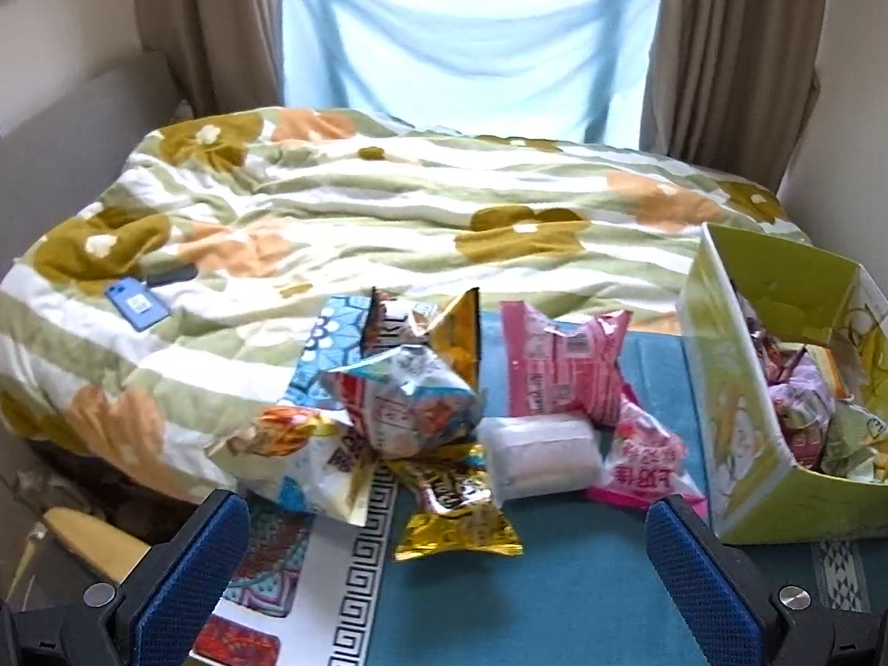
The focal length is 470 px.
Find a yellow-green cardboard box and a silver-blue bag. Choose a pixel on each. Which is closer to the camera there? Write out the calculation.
Yellow-green cardboard box: at (748, 430), depth ≈ 28.3 cm
Silver-blue bag: at (404, 403), depth ≈ 32.4 cm
Comparison: 28.3 < 32.4
Closer to the camera: yellow-green cardboard box
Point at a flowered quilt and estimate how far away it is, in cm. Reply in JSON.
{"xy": [411, 214], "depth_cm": 90.9}
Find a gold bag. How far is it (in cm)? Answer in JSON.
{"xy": [453, 514], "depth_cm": 28.5}
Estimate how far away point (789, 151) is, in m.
1.063
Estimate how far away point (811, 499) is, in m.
0.235
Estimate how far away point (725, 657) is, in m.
0.064
